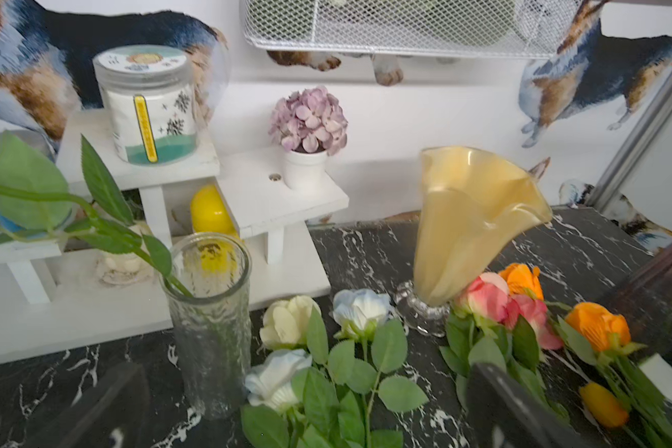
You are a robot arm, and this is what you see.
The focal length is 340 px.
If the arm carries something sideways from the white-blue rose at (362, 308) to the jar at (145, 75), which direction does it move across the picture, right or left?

Left

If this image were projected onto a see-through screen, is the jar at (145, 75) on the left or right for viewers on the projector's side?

Left

